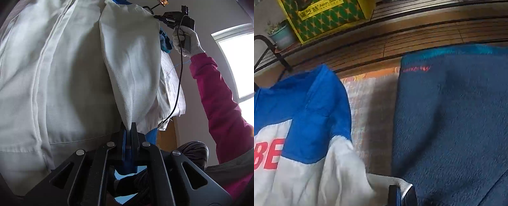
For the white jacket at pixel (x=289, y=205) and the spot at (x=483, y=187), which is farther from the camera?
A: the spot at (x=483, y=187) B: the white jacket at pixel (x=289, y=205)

B

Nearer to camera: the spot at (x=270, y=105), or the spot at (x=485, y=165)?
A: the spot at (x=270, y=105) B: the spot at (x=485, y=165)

B

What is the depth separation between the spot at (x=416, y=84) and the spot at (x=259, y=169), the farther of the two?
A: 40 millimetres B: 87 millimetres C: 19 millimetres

B

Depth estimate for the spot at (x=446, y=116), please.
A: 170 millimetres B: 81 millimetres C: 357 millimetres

A

